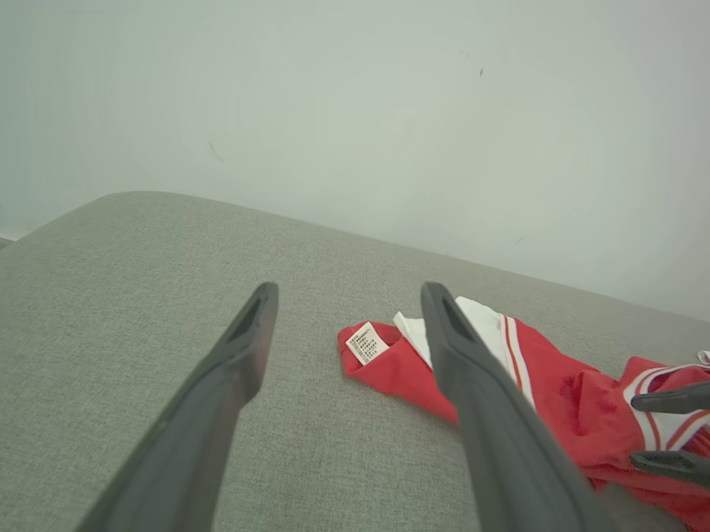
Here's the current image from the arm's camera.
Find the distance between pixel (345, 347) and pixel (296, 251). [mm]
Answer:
~155 mm
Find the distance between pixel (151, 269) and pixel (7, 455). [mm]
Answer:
~167 mm
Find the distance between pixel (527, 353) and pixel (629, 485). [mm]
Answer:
~110 mm
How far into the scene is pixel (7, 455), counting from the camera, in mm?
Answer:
~173 mm
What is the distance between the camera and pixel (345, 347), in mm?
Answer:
~262 mm
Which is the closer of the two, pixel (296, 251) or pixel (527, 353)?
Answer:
pixel (527, 353)
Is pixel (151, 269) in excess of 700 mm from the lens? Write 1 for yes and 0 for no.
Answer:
0
